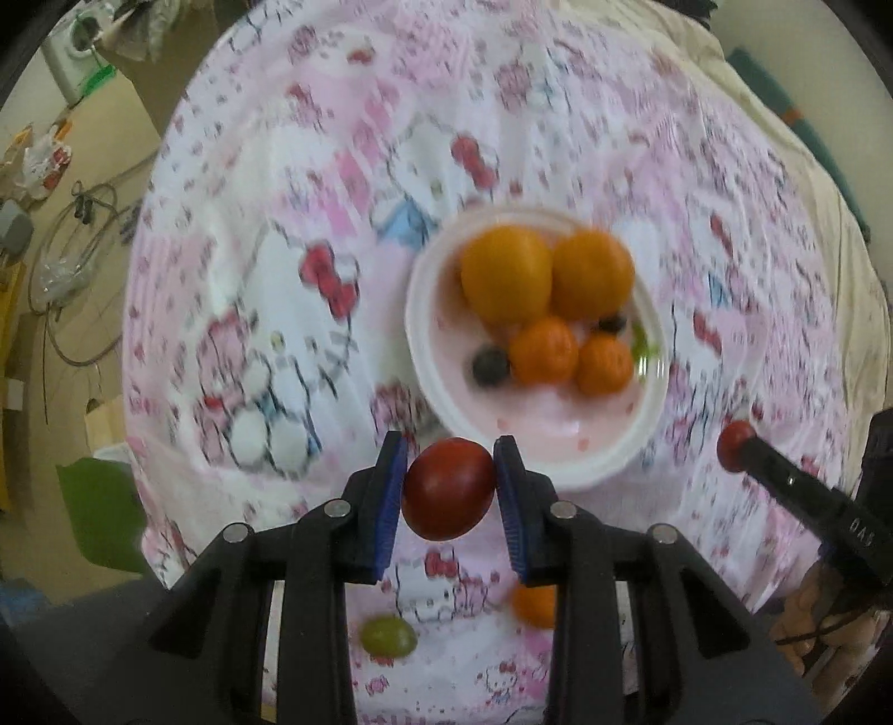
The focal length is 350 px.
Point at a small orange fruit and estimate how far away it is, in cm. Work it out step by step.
Location: (544, 353)
Edge pixels: (541, 319), (545, 383)
Apparent span = √((545 - 541)² + (383 - 319)²) = 64 px
Real span ≈ 3.7 cm
Depth = focal length × real span / apparent span = 350 × 3.7 / 64 = 20.2 cm
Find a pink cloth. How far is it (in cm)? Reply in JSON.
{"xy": [323, 139], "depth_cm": 19.9}
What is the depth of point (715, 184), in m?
0.305
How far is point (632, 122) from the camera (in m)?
0.307
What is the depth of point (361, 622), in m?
0.153
